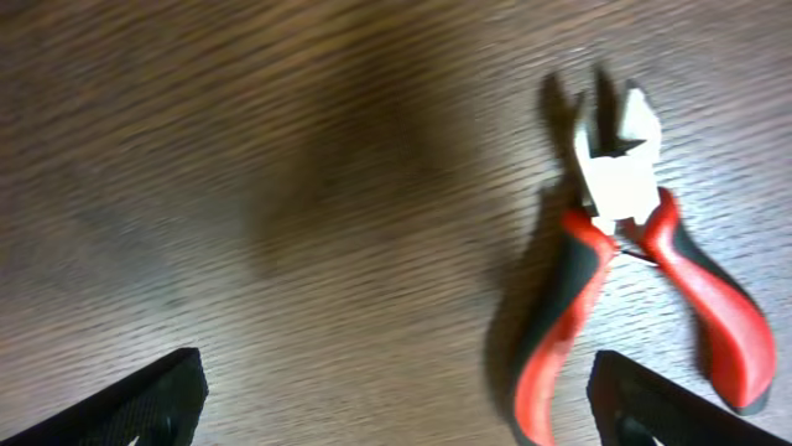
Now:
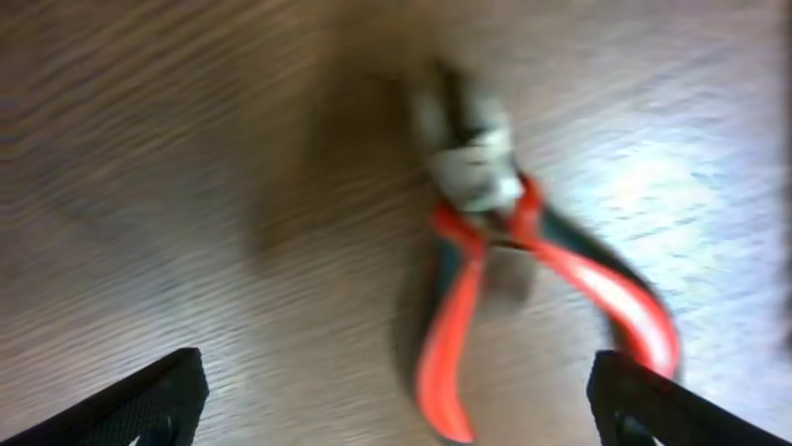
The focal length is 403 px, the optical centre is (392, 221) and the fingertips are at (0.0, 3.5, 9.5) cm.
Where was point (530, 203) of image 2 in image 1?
[666, 215]
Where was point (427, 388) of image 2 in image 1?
[521, 393]
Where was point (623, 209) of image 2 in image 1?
[734, 228]
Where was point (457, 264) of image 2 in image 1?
[584, 269]
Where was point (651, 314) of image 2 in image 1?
[752, 329]
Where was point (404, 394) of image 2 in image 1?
[486, 397]
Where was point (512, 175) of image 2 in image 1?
[655, 186]
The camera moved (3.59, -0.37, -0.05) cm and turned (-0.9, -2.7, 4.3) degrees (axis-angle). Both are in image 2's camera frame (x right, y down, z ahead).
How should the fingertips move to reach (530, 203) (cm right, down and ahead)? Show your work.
Same point in image 1: (666, 215)
Lens distortion: small
With the camera's turn undone = (666, 215) rotated by (0.9, 2.7, -4.3) degrees = (693, 186)
Parallax in x = 693 - 530 = 163 px
Pixels from centre = 693 - 392 = 301 px
Depth = (focal length * move right - pixels from centre * move ahead) / parallax = (403 * 3.59 - 301 * (-0.05)) / 163 = (1446.77 - (-15.05)) / 163 = 1461.82 / 163 = 9.0 cm
Right of the camera = (x - centre x) * depth / focal length = (530 - 392) * 9.0 / 403 = 3.1 cm
Down from the camera = (y - centre y) * depth / focal length = (203 - 221) * 9.0 / 403 = -0.4 cm
Offset = (right, down, depth) - fingertips = (3.1, -0.4, 9.0) - (0.0, 3.5, 9.5) = (3.1, -3.9, -0.5) cm
Between the fingers? no
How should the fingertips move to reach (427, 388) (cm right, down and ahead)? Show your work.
Same point in image 1: (521, 393)
Lens distortion: small
With the camera's turn undone = (521, 393) rotated by (0.9, 2.7, -4.3) degrees = (554, 377)
Parallax in x = 554 - 427 = 127 px
Pixels from centre = 554 - 392 = 162 px
Depth = (focal length * move right - pixels from centre * move ahead) / parallax = (403 * 3.59 - 162 * (-0.05)) / 127 = (1446.77 - (-8.1)) / 127 = 1454.87 / 127 = 11.5 cm
Right of the camera = (x - centre x) * depth / focal length = (427 - 392) * 11.5 / 403 = 1.0 cm
Down from the camera = (y - centre y) * depth / focal length = (388 - 221) * 11.5 / 403 = 4.8 cm
Offset = (right, down, depth) - fingertips = (1.0, 4.8, 11.5) - (0.0, 3.5, 9.5) = (1.0, 1.3, 2.0) cm
Between the fingers? no
